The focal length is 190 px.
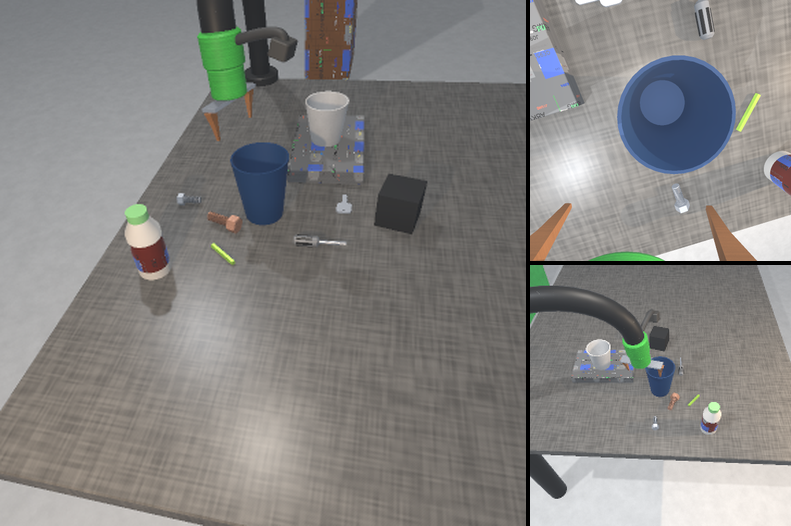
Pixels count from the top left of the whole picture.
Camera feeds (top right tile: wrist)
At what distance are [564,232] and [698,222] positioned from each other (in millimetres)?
201

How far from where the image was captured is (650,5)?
22.2 cm

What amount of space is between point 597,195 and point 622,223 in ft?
0.19

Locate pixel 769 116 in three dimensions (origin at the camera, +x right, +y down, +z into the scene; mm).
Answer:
(157, -20, 272)

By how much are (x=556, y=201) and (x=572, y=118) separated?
122mm

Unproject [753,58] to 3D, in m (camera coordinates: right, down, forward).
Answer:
(0.121, -0.093, 0.249)

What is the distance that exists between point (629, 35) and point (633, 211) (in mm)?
241

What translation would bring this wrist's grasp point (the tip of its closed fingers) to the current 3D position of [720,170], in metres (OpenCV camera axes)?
(0.104, 0.007, 0.151)

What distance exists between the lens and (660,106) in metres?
0.25

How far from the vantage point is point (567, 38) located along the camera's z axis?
0.22 meters

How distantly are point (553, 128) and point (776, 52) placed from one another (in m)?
0.30

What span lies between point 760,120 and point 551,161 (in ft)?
0.95

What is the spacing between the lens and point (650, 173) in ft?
0.90

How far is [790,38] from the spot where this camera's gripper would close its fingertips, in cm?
27.7

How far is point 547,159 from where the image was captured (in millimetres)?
254

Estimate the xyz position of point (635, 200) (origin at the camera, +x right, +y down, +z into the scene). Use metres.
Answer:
(-0.036, 0.103, 0.283)

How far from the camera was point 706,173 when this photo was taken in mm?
285

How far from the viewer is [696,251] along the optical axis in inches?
49.98

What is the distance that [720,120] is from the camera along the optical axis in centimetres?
16.6

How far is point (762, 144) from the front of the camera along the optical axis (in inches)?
11.12
